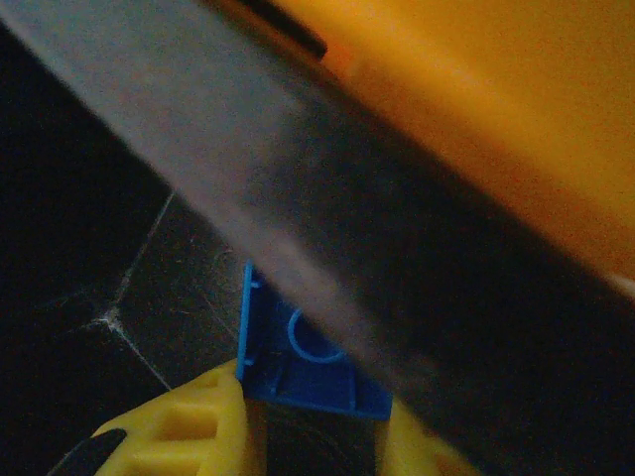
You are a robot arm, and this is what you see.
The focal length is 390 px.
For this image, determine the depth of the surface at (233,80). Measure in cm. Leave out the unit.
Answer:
4.0
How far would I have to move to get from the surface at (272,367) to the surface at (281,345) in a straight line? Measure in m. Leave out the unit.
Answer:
0.005
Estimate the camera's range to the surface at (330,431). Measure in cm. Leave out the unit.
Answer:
11.0
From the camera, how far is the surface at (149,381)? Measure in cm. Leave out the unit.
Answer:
12.9
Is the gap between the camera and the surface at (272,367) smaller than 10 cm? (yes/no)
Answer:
Yes.
